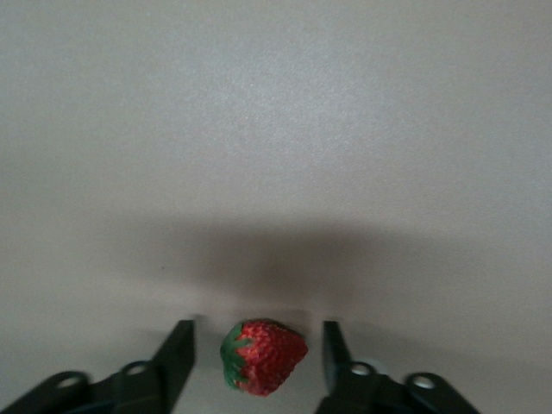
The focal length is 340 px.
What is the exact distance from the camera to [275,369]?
0.475ft

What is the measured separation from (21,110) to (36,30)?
0.037 metres

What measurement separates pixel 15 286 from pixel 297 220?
14.4 centimetres

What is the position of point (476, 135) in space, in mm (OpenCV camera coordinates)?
(89, -34, 149)

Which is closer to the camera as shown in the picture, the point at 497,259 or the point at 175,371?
the point at 175,371

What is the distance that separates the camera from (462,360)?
16.0 centimetres

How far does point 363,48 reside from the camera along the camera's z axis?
0.147m

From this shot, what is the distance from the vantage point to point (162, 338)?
0.540ft

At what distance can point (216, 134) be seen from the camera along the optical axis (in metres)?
0.154

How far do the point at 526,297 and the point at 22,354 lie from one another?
0.817 feet

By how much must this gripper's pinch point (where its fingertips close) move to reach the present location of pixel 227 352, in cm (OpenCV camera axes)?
(-1.3, 0.1, -1.5)

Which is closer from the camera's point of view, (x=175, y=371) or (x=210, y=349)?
(x=175, y=371)

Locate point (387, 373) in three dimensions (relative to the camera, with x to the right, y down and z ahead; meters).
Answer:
(0.053, 0.080, 0.162)

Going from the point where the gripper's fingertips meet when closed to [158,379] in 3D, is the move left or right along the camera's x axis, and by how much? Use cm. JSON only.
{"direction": "left", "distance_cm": 3.0}

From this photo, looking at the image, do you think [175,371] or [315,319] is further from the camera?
[315,319]

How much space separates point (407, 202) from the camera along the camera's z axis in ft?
0.503

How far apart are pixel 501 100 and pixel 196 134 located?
13.8 centimetres

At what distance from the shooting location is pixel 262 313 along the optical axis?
0.161 metres

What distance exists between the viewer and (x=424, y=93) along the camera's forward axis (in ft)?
0.486

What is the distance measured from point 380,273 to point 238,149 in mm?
88

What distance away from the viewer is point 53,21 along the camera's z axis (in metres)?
0.152

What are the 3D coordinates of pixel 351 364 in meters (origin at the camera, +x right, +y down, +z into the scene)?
(0.026, 0.054, 0.118)

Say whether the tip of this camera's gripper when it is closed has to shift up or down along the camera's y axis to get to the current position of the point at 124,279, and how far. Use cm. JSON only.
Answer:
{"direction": "up", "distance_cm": 2.9}

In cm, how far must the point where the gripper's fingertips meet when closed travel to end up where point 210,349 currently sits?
2.4

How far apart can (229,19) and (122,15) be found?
0.049 meters
